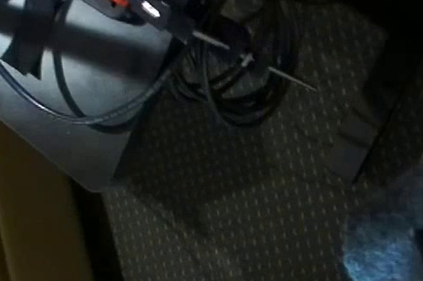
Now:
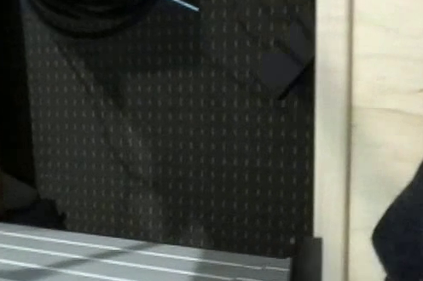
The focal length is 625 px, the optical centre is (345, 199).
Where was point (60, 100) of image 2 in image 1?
[146, 244]
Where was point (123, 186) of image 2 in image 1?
out of view
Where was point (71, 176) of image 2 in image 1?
out of view
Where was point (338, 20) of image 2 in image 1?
out of view
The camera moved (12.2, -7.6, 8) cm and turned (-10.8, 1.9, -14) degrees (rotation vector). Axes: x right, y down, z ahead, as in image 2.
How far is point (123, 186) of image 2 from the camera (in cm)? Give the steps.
Match in image 1: out of view, so can't triangulate
Depth by eye ≈ 131.5 cm
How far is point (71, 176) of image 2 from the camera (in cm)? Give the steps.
Match in image 1: out of view, so can't triangulate
Depth by eye ≈ 137.4 cm
